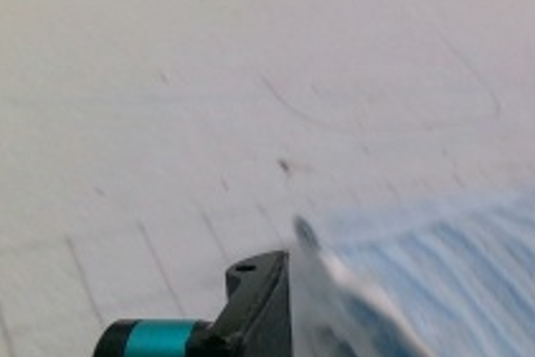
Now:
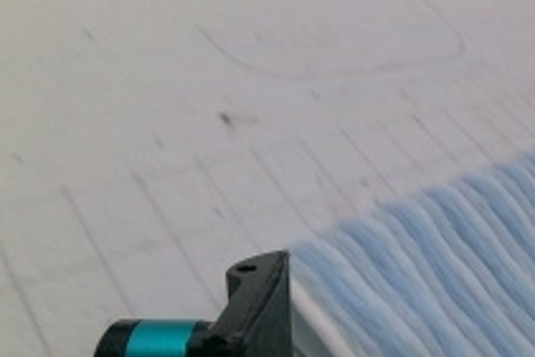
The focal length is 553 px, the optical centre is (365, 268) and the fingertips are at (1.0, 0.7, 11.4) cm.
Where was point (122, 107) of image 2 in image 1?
[193, 149]
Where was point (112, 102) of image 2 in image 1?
[184, 144]
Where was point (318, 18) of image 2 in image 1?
[368, 75]
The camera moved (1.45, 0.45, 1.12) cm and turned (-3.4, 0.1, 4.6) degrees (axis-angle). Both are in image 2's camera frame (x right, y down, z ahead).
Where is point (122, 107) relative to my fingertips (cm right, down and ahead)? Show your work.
Match in image 1: (193, 149)
Lens distortion: small
With the camera's turn undone = (193, 149) rotated by (3.4, -0.1, -4.6) degrees = (179, 129)
Shift in x = 179 − 122 = 57 px
Pixels from centre = 179 − 365 = -186 px
Depth = (focal length × move right − pixels from centre × move ahead) / shift = (553 × 1.45 − (-186) × 1.12) / 57 = (801.85 − (-208.32)) / 57 = 1010.17 / 57 = 17.7 cm
Right of the camera = (x − centre x) × depth / focal length = (122 − 365) × 17.7 / 553 = -7.8 cm
Down from the camera = (y − centre y) × depth / focal length = (107 − 268) × 17.7 / 553 = -5.2 cm
Offset = (right, down, depth) − fingertips = (-7.8, -5.2, 17.7) − (1.0, 0.7, 11.4) = (-8.8, -5.9, 6.3) cm
Between the fingers? no
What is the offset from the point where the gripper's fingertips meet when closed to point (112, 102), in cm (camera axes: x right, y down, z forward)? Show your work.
Match in image 1: (184, 144)
Lens distortion: small
With the camera's turn undone = (184, 144) rotated by (3.4, -0.1, -4.6) degrees = (169, 124)
Shift in x = 169 − 112 = 57 px
Pixels from centre = 169 − 365 = -196 px
Depth = (focal length × move right − pixels from centre × move ahead) / shift = (553 × 1.45 − (-196) × 1.12) / 57 = (801.85 − (-219.52)) / 57 = 1021.37 / 57 = 17.9 cm
Right of the camera = (x − centre x) × depth / focal length = (112 − 365) × 17.9 / 553 = -8.2 cm
Down from the camera = (y − centre y) × depth / focal length = (102 − 268) × 17.9 / 553 = -5.4 cm
Offset = (right, down, depth) − fingertips = (-8.2, -5.4, 17.9) − (1.0, 0.7, 11.4) = (-9.2, -6.1, 6.5) cm
Between the fingers? no
